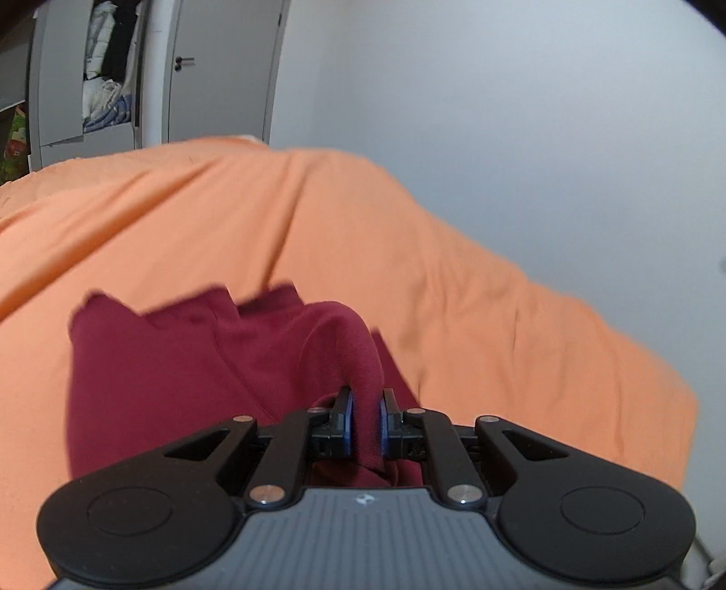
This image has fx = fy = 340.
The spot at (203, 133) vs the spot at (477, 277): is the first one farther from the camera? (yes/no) Yes.
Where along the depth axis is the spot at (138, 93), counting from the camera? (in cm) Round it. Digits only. 157
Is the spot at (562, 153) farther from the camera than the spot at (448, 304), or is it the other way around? spot at (562, 153)
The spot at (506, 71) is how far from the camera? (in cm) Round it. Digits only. 109
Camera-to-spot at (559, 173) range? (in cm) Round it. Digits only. 108
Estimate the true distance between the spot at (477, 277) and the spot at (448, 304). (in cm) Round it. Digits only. 7
